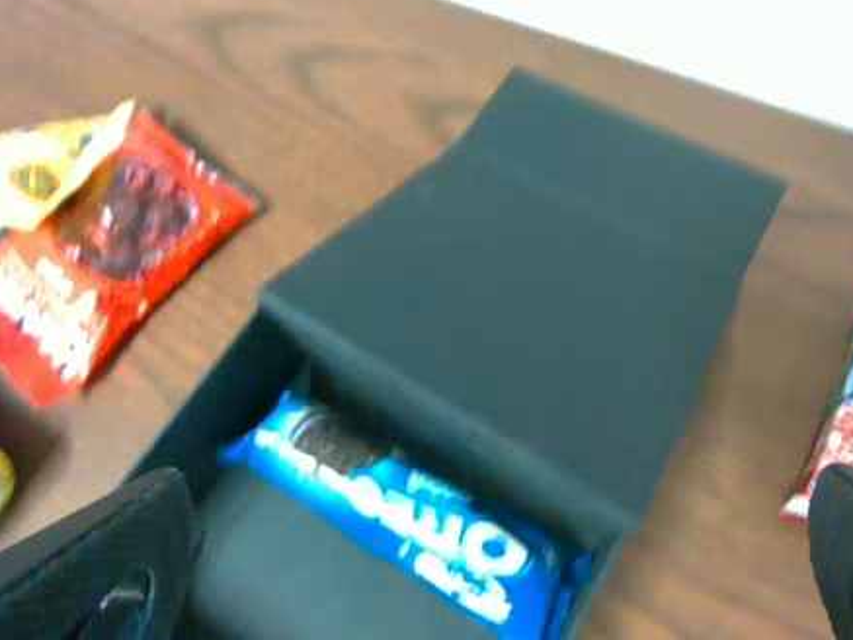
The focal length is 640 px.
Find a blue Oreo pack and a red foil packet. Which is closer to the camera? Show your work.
Blue Oreo pack: at (494, 564), depth ≈ 28.6 cm
Red foil packet: at (61, 289), depth ≈ 37.0 cm
Comparison: 28.6 < 37.0
Closer to the camera: blue Oreo pack
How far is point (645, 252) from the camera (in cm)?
38.2
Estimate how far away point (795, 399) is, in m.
0.346
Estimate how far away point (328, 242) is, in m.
0.336
